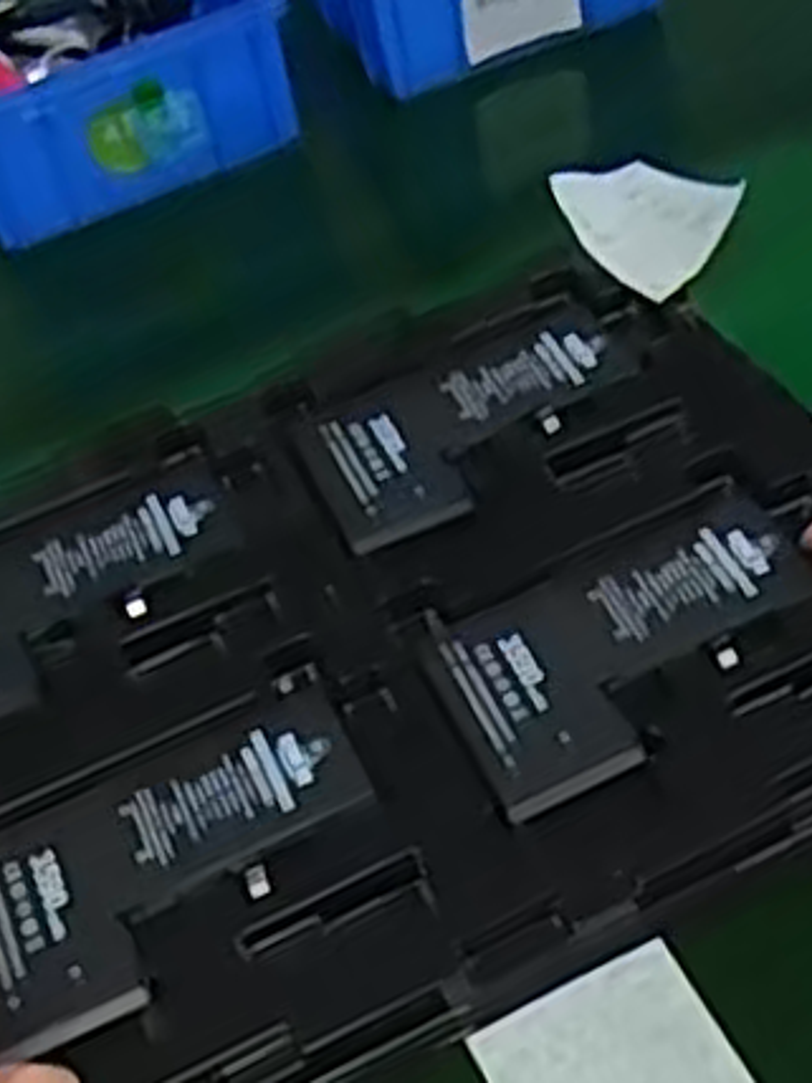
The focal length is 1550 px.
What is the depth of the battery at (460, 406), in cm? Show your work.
Opposite edges: (324, 499), (631, 354)
Physical size ≈ 10.0 cm
Apparent size = √((631 − 324)² + (499 − 354)²) = 340 px
Depth = focal length × physical size ÷ apparent size = 1550 × 10.0 ÷ 340 = 45.6 cm
